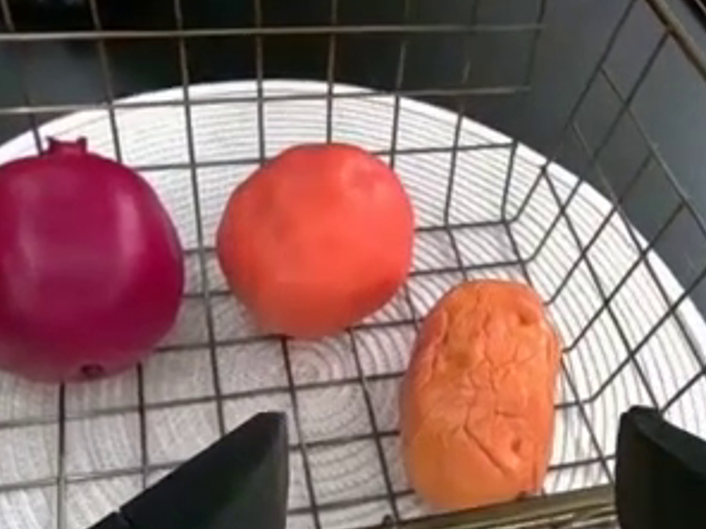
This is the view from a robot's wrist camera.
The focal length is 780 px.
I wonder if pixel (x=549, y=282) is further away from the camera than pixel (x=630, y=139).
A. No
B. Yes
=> A
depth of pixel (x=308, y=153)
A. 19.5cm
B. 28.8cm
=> B
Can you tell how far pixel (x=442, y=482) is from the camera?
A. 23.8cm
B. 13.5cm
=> A
